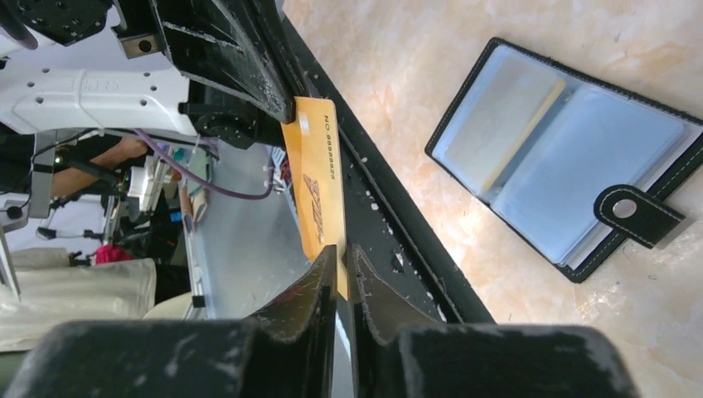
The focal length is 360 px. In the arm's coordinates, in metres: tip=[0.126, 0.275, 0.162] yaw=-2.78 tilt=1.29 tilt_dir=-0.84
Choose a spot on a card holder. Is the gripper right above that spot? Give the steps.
Card holder: pixel (548, 137)
Where the gripper would land: (521, 265)
Offset right in the image ≈ 0.034 m
Offset up in the image ≈ 0.078 m
Image right, in the arm's axes = (cos(yaw), sin(yaw)) = (cos(-2.78), sin(-2.78)) = (-0.935, -0.354)
Image up, in the arm's axes = (-sin(yaw), cos(yaw)) = (0.354, -0.935)
Move = offset right × image right + offset up × image up = 0.034 × (-0.935, -0.354) + 0.078 × (0.354, -0.935) = (-0.004, -0.085) m
Target = tip + move = (0.126, 0.275) + (-0.004, -0.085) = (0.122, 0.190) m
Length of the move = √((-0.004)² + (-0.085)²) = 0.085 m
Lined up (within 0.02 m)? 0.085 ≥ 0.02, so no
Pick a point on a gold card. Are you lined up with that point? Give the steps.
Gold card: pixel (311, 134)
Where the gripper would land: (521, 265)
Offset right in the image ≈ 0.005 m, ignoring height (the point only appears left of the landing spot because of the viewpoint)
Offset up in the image ≈ 0.044 m
Image right, in the arm's axes = (cos(yaw), sin(yaw)) = (cos(-2.78), sin(-2.78)) = (-0.935, -0.354)
Image up, in the arm's axes = (-sin(yaw), cos(yaw)) = (0.354, -0.935)
Move = offset right × image right + offset up × image up = 0.005 × (-0.935, -0.354) + 0.044 × (0.354, -0.935) = (0.011, -0.043) m
Target = tip + move = (0.126, 0.275) + (0.011, -0.043) = (0.137, 0.232) m
Length of the move = √(0.011² + (-0.043)²) = 0.044 m
Lined up (within 0.02 m)? 0.044 ≥ 0.02, so no
